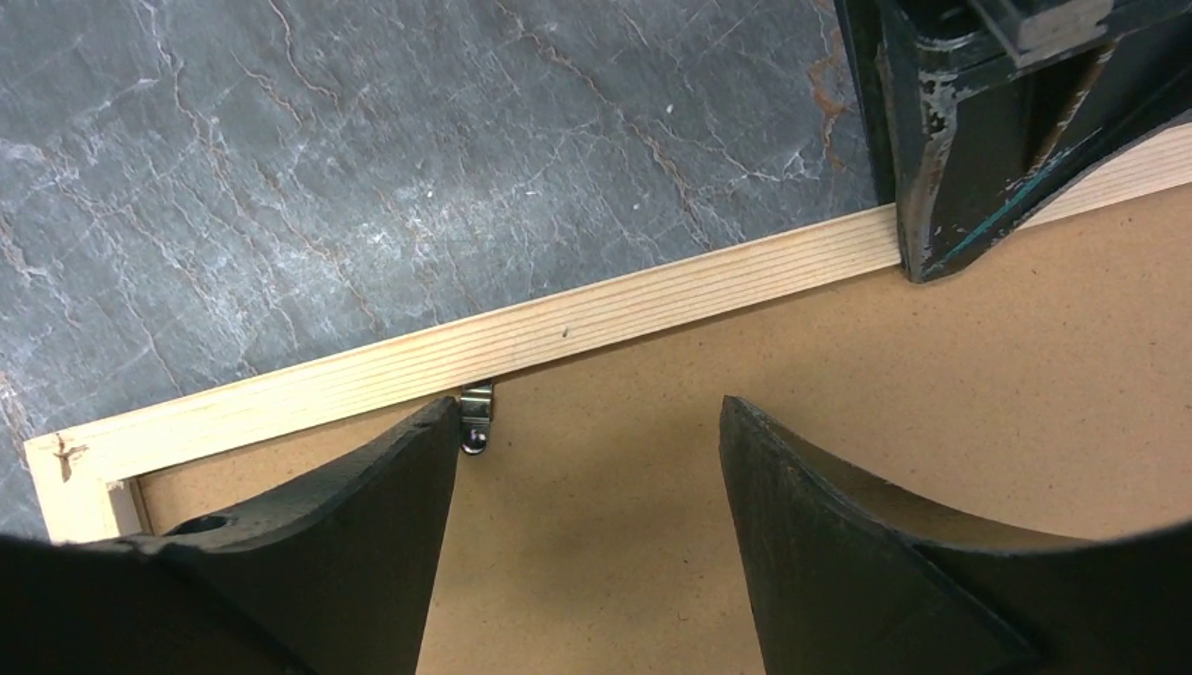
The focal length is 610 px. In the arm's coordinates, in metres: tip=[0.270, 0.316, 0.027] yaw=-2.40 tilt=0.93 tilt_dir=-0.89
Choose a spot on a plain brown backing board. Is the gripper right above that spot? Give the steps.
Plain brown backing board: at (991, 383)
Going straight down, the gripper lands at: (585, 406)
Offset right in the picture: about 0.109 m
Offset up in the picture: about 0.006 m
Picture right, in the arm's axes = (cos(yaw), sin(yaw)) = (cos(-2.40), sin(-2.40)) = (-0.737, -0.675)
Picture up, in the arm's axes = (-sin(yaw), cos(yaw)) = (0.675, -0.737)
Move = offset right * picture right + offset up * picture up = 0.109 * (-0.737, -0.675) + 0.006 * (0.675, -0.737) = (-0.076, -0.078) m
Target = tip + move = (0.270, 0.316) + (-0.076, -0.078) = (0.194, 0.238) m
Distance to move = sqrt((-0.076)^2 + (-0.078)^2) = 0.109 m
Lined up (within 0.02 m)? 0.109 >= 0.02, so no
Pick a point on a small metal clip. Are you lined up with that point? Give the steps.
Small metal clip: at (478, 393)
Going straight down, the gripper lands at: (585, 406)
Offset right in the picture: about -0.028 m
Offset up in the picture: about 0.004 m
Picture right, in the arm's axes = (cos(yaw), sin(yaw)) = (cos(-2.40), sin(-2.40)) = (-0.737, -0.675)
Picture up, in the arm's axes = (-sin(yaw), cos(yaw)) = (0.675, -0.737)
Move = offset right * picture right + offset up * picture up = -0.028 * (-0.737, -0.675) + 0.004 * (0.675, -0.737) = (0.023, 0.016) m
Target = tip + move = (0.270, 0.316) + (0.023, 0.016) = (0.293, 0.332) m
Distance to move = sqrt(0.023^2 + 0.016^2) = 0.028 m
Lined up (within 0.02 m)? 0.028 >= 0.02, so no
